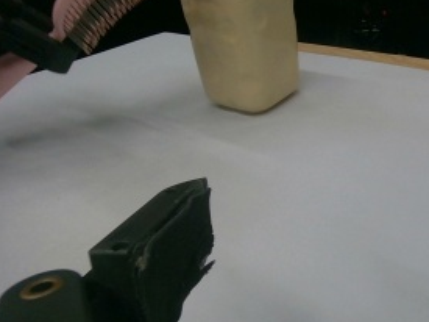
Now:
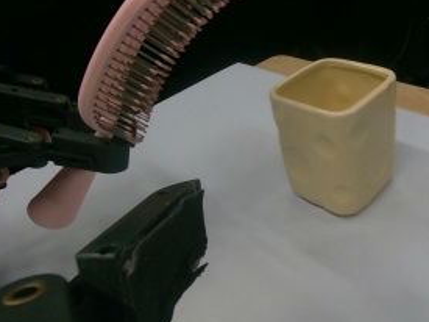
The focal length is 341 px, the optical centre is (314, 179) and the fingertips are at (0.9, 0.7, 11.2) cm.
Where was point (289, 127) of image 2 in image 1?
[199, 20]
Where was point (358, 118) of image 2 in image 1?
out of view
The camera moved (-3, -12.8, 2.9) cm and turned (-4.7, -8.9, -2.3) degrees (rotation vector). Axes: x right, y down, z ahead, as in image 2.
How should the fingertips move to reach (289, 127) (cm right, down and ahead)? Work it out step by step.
Same point in image 1: (199, 20)
Lens distortion: small
With the camera's turn undone = (199, 20) rotated by (4.7, 8.9, 2.3) degrees = (259, -12)
Parallax in y = -12 − 127 = -139 px
Pixels from centre = -12 − 179 = -191 px
Depth = (focal length × move down − pixels from centre × move ahead) ÷ parallax = (341 × (-12.8) − (-191) × 2.9) ÷ (-139) = (-4364.8 − (-553.9)) ÷ (-139) = -3810.9 ÷ (-139) = 27.4 cm
Right of the camera = (x − centre x) × depth ÷ focal length = (289 − 314) × 27.4 ÷ 341 = -2.0 cm
Down from the camera = (y − centre y) × depth ÷ focal length = (127 − 179) × 27.4 ÷ 341 = -4.2 cm
Offset = (right, down, depth) − fingertips = (-2.0, -4.2, 27.4) − (0.9, 0.7, 11.2) = (-2.9, -4.9, 16.2) cm
Between the fingers? no
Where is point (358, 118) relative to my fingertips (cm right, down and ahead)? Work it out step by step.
Same point in image 1: out of view, so can't triangulate
Depth by eye ≈ 24.1 cm
Right of the camera = (x − centre x) × depth ÷ focal length = (358 − 314) × 24.1 ÷ 341 = 3.1 cm
Down from the camera = (y − centre y) × depth ÷ focal length = (118 − 179) × 24.1 ÷ 341 = -4.3 cm
Offset = (right, down, depth) − fingertips = (3.1, -4.3, 24.1) − (0.9, 0.7, 11.2) = (2.2, -5.0, 12.9) cm
Between the fingers? no
